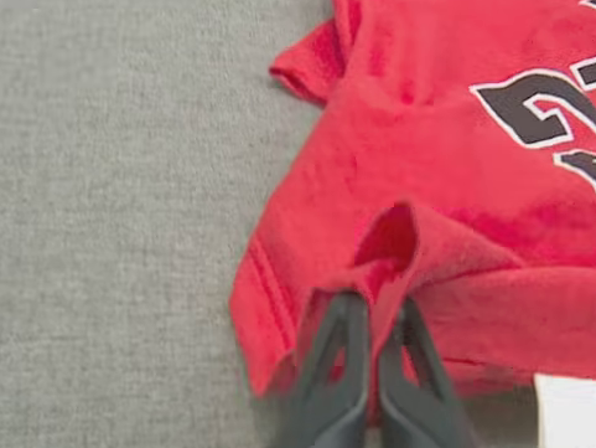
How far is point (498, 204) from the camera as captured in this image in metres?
0.194

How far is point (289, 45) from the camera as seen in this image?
266 mm

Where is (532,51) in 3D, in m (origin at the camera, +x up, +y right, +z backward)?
(0.078, 0.106, -0.271)

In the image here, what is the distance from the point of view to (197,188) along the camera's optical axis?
0.209 metres

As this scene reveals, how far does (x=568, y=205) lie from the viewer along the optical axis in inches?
7.92

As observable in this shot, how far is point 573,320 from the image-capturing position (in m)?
0.147

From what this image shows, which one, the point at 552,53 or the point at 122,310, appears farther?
the point at 552,53

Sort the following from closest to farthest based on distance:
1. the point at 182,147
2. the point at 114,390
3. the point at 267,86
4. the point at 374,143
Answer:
the point at 114,390 → the point at 374,143 → the point at 182,147 → the point at 267,86

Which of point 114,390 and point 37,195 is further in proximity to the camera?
point 37,195

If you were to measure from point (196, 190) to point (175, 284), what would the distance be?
37mm

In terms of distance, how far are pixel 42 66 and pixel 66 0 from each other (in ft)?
0.145

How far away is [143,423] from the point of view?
6.27 inches

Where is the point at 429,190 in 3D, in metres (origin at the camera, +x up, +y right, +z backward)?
(0.011, 0.041, -0.189)

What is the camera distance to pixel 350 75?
216mm

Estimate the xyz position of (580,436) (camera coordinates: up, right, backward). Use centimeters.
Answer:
(-4.3, 5.8, -11.6)

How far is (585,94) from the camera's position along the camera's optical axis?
25.9cm

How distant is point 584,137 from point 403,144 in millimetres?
97

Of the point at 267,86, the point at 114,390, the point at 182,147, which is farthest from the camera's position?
the point at 267,86

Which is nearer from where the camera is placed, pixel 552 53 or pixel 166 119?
pixel 166 119

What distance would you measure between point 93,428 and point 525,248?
139 millimetres

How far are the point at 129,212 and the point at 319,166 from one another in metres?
0.062

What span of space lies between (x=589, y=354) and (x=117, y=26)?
0.702 ft

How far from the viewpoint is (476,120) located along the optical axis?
225 millimetres
